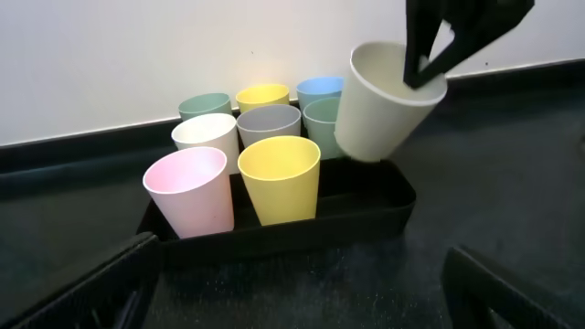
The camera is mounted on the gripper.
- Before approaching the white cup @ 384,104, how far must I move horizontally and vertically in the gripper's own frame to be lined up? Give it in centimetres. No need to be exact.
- 6 centimetres right; 2 centimetres up.
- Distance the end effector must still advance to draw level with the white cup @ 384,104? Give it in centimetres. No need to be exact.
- Approximately 14 centimetres.
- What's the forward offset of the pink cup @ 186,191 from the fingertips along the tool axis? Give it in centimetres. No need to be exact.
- Approximately 13 centimetres.
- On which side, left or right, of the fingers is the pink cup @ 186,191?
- Left.
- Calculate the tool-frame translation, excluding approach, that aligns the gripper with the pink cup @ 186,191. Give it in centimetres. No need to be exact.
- 9 centimetres left; 5 centimetres down.
